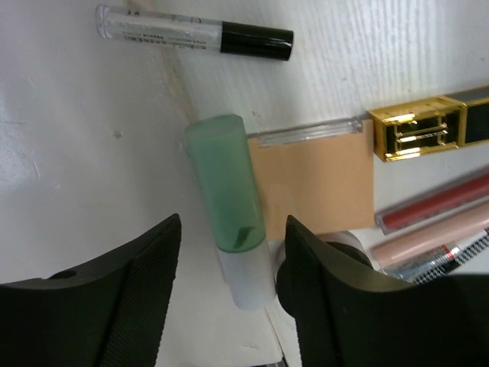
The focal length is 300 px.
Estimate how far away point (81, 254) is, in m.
0.21
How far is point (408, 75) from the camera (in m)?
0.15
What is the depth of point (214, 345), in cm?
24.7
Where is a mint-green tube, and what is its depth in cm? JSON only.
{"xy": [228, 183], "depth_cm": 16.4}
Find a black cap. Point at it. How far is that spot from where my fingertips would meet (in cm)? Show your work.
Where the fingertips would meet: pixel (232, 221), depth ≈ 14.9 cm
Black cap: pixel (257, 40), depth ≈ 13.8 cm
Ahead = object depth − fingertip depth = 13.8 − 14.9 = -1.1 cm
Right of the fingertips ≈ 1.2 cm
Down from the fingertips ≈ -8.5 cm
Total distance = √(ahead² + right² + down²) = √((-1.1)² + 1.2² + (-8.5)²) = 8.7 cm
